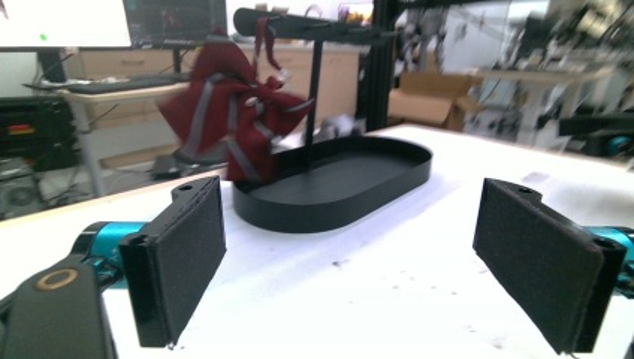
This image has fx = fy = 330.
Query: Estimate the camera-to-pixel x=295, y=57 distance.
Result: 9.9 feet.
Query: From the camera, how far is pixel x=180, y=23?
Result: 5.9 feet.
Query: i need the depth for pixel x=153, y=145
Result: 6.2 feet.
